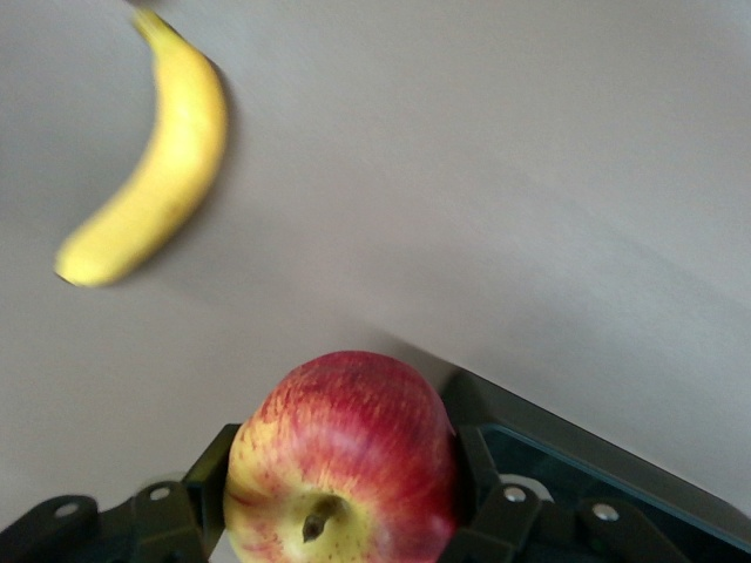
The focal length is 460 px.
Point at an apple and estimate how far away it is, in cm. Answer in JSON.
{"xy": [340, 450], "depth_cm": 11.8}
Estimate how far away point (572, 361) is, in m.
0.367
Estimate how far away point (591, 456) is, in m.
0.305
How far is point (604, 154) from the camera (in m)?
0.329
